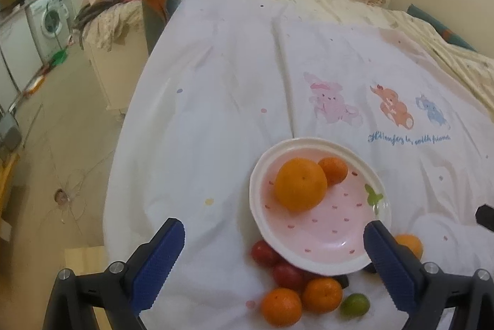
How wide does the large orange at [300, 185] measure, in centimetres?
approx. 6.0 centimeters
distance from the large orange at [300, 185] to the bedsheet at [239, 75], in centimetres?
approx. 26.6 centimeters
Camera distance of the bedsheet at [239, 75], in centimetres?
approx. 39.6 centimeters
